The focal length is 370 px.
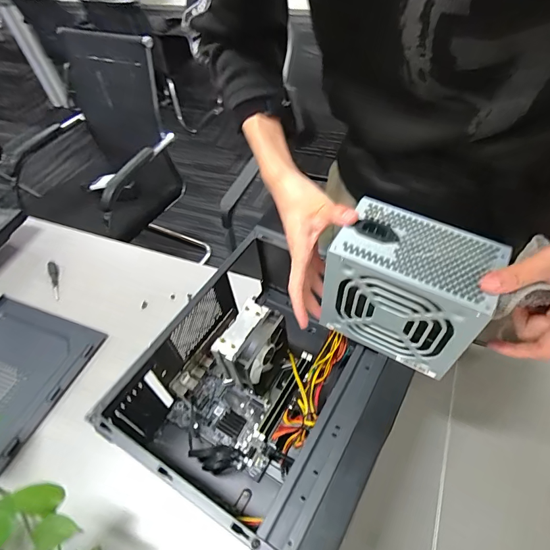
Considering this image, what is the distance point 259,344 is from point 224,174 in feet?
6.871

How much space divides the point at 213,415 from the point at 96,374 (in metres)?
0.248

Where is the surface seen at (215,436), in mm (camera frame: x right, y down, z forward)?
(-86, 236, 538)

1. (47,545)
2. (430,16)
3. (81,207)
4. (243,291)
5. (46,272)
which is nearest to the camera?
(430,16)

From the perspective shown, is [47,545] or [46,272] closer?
[47,545]

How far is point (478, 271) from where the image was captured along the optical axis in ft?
1.067

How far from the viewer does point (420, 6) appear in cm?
26.2

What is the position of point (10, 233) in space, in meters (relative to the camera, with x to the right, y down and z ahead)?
(-0.603, -0.094, 0.854)

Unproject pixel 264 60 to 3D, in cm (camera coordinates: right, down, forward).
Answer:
(-1.1, -24.3, 42.0)

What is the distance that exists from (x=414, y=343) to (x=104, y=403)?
0.354 m

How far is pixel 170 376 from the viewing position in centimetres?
54.8

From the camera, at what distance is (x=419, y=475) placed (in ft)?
1.635

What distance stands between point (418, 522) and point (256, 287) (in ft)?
1.420

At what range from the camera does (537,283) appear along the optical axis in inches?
11.89

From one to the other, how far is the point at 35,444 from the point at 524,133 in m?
0.743

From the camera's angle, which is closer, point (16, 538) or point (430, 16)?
point (430, 16)

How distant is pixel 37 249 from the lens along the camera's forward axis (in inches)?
34.24

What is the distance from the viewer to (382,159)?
1.418ft

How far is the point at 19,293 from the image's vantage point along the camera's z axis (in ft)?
2.540

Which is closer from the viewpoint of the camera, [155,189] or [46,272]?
[46,272]

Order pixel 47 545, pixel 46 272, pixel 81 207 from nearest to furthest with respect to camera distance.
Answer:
pixel 47 545 → pixel 46 272 → pixel 81 207

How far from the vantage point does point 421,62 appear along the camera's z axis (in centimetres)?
29.7

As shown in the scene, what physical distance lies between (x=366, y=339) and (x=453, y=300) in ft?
0.441
